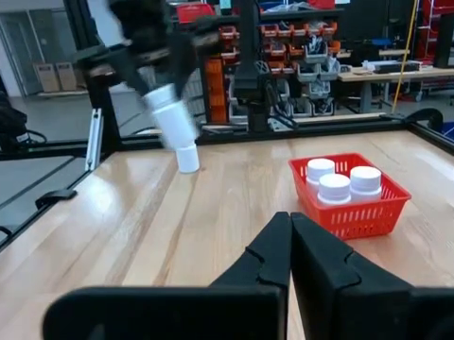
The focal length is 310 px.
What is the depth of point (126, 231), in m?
0.42
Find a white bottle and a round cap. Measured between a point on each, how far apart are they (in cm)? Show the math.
White bottle: pixel (335, 182), depth ≈ 35.5 cm
Round cap: pixel (366, 175), depth ≈ 36.4 cm
Difference across the image ≈ 4.1 cm
Depth difference = 36.4 − 35.5 = 0.9 cm
Distance = √(difference across the image² + depth difference²) = √(4.1² + 0.9²) = 4.2 cm
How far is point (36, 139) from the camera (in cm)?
80.9
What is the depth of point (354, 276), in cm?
6.1
